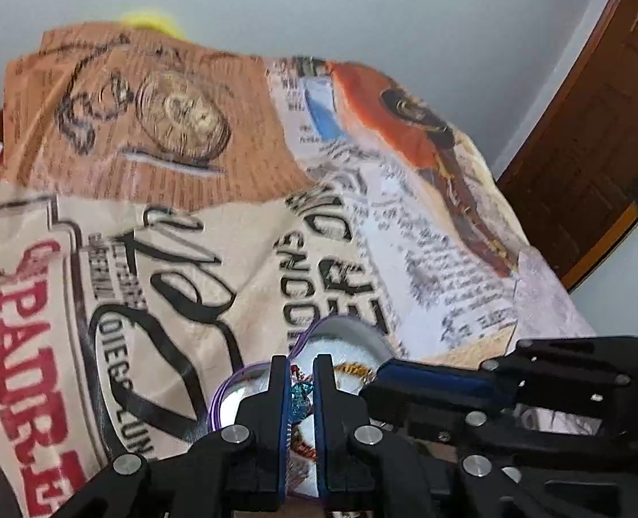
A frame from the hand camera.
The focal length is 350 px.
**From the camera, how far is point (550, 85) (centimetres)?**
About 159.1 cm from the camera.

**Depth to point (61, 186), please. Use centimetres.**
26.5 cm, roughly.

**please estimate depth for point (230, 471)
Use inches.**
Point (230, 471) sits about 2.6 in away.

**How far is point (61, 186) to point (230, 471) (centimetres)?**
Somewhere around 32.4 cm.

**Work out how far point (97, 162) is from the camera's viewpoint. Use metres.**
The depth is 0.288 m.

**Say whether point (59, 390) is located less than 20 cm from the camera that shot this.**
yes

